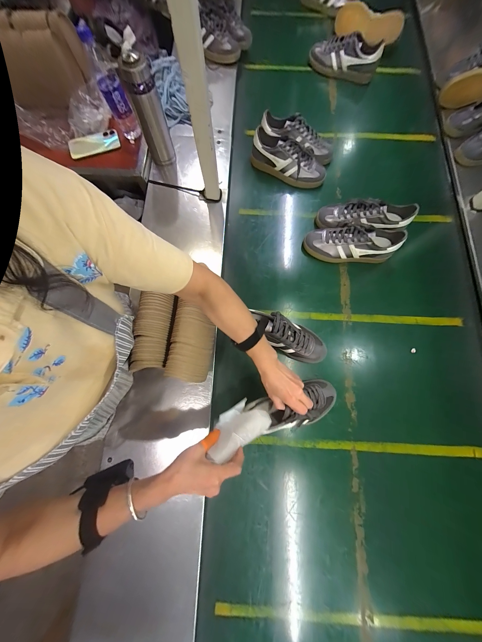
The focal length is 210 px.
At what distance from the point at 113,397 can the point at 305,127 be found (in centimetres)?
94.5

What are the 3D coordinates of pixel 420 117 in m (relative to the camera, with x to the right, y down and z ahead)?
(0.700, -0.792, 0.804)

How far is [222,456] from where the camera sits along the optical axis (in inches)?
14.04

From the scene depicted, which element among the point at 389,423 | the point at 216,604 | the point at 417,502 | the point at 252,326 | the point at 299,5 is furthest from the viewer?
the point at 299,5

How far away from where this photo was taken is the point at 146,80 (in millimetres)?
525

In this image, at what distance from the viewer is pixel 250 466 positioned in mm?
532

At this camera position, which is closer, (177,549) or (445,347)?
(177,549)

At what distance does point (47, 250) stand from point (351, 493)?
0.736 meters

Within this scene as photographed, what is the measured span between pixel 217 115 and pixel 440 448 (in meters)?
1.246

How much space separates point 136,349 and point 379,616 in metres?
0.807

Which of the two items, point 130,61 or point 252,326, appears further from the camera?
point 130,61

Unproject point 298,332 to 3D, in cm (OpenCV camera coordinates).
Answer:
(15.1, 2.9, 54.1)

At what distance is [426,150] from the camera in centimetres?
73.6

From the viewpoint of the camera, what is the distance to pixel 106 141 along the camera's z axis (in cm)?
71.1

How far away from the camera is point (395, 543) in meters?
0.537

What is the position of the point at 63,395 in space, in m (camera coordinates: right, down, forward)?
(-0.192, 0.081, 0.223)

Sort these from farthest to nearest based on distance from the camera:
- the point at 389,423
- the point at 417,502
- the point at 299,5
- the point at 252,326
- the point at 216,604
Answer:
the point at 299,5
the point at 389,423
the point at 417,502
the point at 216,604
the point at 252,326

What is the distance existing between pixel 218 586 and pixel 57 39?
1.565m

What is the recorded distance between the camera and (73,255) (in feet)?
0.580

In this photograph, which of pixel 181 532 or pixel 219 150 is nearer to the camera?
pixel 181 532

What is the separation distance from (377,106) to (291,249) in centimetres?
72.2

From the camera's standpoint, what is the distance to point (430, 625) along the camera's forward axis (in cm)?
46.5

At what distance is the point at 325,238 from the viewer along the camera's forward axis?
625 millimetres
